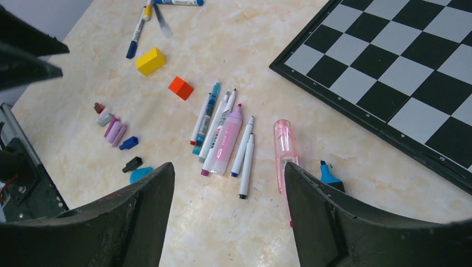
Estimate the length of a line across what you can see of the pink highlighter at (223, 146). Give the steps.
Real size ≈ 10.0 cm
Edges: (215, 172), (239, 104)
Apparent size = √((239 − 215)² + (172 − 104)²) = 72 px
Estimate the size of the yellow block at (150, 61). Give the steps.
Real size ≈ 5.5 cm
Edges: (138, 70), (163, 53)
Apparent size = √((163 − 138)² + (70 − 53)²) = 30 px
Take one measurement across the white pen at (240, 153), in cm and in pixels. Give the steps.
Real size ≈ 8.4 cm
Edges: (233, 176), (253, 116)
Apparent size = √((253 − 233)² + (176 − 116)²) = 63 px
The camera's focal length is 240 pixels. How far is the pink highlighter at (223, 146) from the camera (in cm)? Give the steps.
Depth = focal length × real size / apparent size = 240 × 10.0 / 72 = 33.3 cm
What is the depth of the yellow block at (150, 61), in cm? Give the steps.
Depth = focal length × real size / apparent size = 240 × 5.5 / 30 = 44.0 cm
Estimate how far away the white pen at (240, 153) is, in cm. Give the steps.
Depth = focal length × real size / apparent size = 240 × 8.4 / 63 = 32.0 cm
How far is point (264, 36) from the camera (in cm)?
37.6
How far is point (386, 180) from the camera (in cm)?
24.1
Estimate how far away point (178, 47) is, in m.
0.456
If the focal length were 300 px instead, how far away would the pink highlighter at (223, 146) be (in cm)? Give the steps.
Depth = focal length × real size / apparent size = 300 × 10.0 / 72 = 41.7 cm
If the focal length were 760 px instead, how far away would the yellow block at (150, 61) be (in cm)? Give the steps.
Depth = focal length × real size / apparent size = 760 × 5.5 / 30 = 139.3 cm
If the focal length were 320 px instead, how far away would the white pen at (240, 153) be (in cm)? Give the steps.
Depth = focal length × real size / apparent size = 320 × 8.4 / 63 = 42.7 cm
